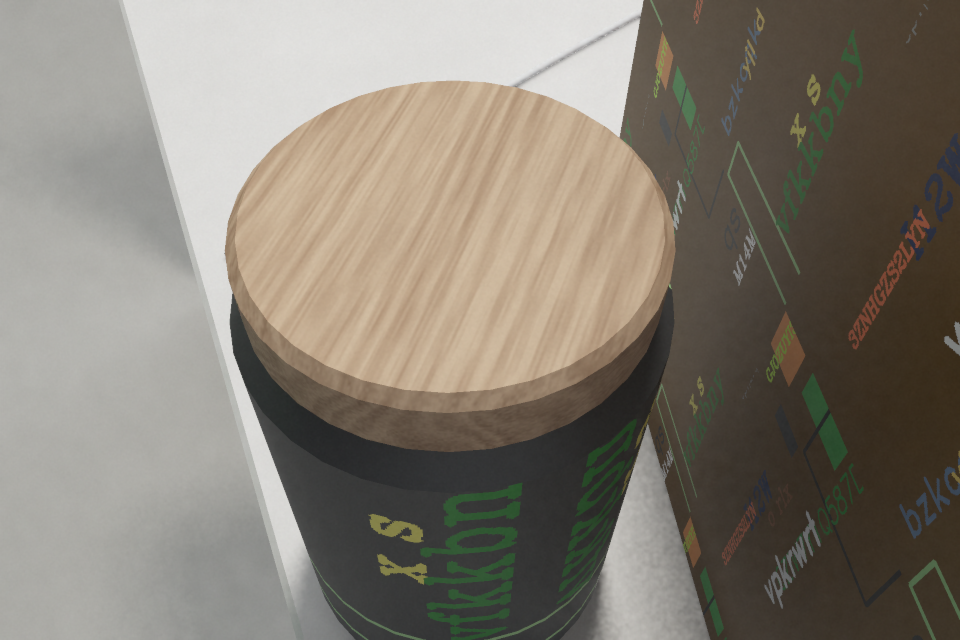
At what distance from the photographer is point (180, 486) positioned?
990mm

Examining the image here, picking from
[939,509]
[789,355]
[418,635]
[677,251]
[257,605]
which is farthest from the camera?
[257,605]

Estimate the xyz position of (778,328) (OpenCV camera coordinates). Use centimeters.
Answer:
(5.6, 0.2, 16.4)

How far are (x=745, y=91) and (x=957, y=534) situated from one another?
90mm

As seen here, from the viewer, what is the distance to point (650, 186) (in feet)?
0.474

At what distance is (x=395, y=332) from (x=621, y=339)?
3.3 cm

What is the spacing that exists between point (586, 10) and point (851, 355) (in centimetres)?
29.6

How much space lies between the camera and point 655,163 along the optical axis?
0.229m

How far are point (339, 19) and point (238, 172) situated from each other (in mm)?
103

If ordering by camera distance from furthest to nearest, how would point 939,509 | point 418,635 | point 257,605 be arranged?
point 257,605 → point 418,635 → point 939,509

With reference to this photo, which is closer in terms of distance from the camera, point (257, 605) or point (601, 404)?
point (601, 404)

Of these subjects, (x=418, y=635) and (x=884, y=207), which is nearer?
(x=884, y=207)

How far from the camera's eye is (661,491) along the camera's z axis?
0.817 ft

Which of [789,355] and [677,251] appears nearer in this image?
[789,355]

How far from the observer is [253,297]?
129 millimetres

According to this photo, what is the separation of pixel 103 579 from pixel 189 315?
35.5 centimetres

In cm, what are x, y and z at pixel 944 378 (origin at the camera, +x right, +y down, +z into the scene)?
(6.1, 0.8, 11.4)

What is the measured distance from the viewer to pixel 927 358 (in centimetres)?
11.8

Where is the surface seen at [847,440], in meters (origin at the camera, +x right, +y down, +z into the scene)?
(0.060, 0.020, 0.142)

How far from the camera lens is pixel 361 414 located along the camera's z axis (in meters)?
0.124

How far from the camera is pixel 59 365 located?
42.89 inches

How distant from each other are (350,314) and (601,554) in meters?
0.098

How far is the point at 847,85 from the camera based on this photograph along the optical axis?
0.131 meters
